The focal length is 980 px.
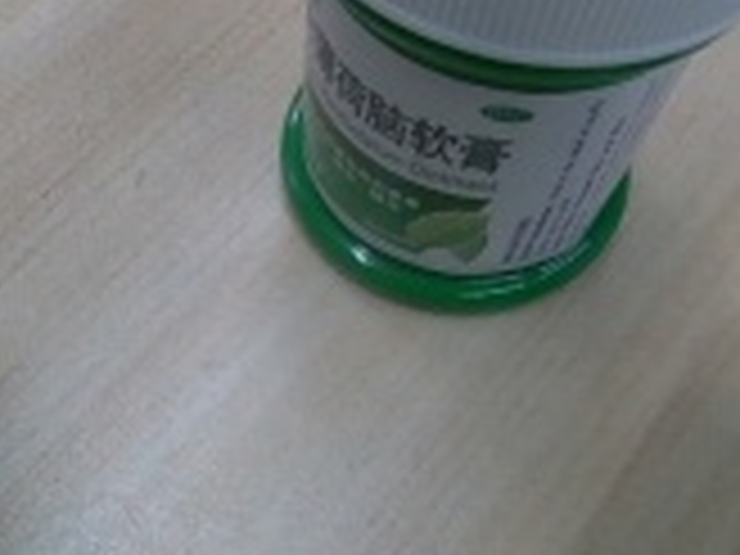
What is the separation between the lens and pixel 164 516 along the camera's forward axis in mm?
94

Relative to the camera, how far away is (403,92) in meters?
0.077

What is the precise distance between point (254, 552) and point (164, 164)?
0.150 feet

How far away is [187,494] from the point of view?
0.311ft

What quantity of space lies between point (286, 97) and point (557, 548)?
2.34 inches

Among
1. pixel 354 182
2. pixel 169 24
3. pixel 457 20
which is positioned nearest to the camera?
pixel 457 20

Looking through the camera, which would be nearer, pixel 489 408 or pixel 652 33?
pixel 652 33

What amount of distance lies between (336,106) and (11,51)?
5.3cm

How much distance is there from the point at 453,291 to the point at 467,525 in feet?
0.079

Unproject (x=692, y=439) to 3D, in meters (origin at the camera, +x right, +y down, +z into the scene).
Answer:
(0.032, 0.017, 0.103)

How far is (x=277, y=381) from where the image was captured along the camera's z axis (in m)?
0.101

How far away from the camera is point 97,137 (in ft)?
0.369

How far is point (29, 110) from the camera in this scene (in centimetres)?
11.3

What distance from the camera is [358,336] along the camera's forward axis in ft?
0.342

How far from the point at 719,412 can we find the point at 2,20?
9.5 centimetres

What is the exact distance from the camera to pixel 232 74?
118 mm

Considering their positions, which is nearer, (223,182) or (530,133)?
(530,133)

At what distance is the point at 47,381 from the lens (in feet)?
0.323

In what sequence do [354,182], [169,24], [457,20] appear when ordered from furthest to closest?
[169,24], [354,182], [457,20]

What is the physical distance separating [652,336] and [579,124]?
3.7 centimetres

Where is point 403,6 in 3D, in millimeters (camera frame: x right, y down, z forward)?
(2, -18, 67)

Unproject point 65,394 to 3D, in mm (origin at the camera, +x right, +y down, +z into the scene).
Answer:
(-31, 12, 98)

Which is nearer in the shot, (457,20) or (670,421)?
(457,20)
